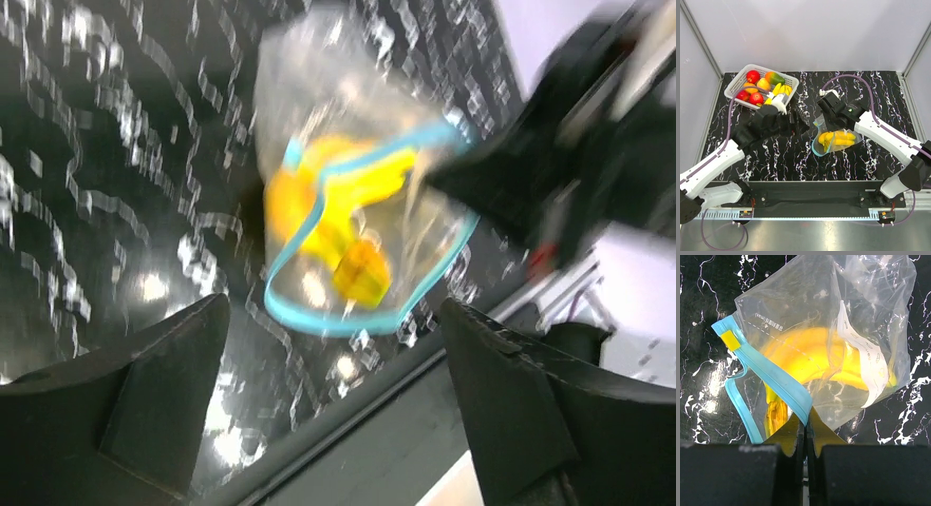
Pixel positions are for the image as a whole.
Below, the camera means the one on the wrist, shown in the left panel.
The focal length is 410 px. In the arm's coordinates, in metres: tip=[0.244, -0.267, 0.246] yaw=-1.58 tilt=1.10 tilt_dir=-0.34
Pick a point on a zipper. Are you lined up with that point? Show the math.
Zipper: at (316, 321)
Spot straight below the gripper: (182, 310)
Error right in the image: about 0.089 m
Error up in the image: about -0.007 m
Image right, in the arm's axes = (cos(yaw), sin(yaw)) = (cos(-1.58), sin(-1.58)) = (-0.009, -1.000)
Image up, in the arm's axes = (-sin(yaw), cos(yaw)) = (1.000, -0.009)
Move = error right * image right + error up * image up = 0.089 * (-0.009, -1.000) + (-0.007) * (1.000, -0.009) = (-0.008, -0.089) m
Target = tip + move = (0.244, -0.267) + (-0.008, -0.089) = (0.236, -0.356) m
Distance to move = sqrt((-0.008)^2 + (-0.089)^2) = 0.089 m
Lined up (within 0.02 m)? 0.089 >= 0.02, so no
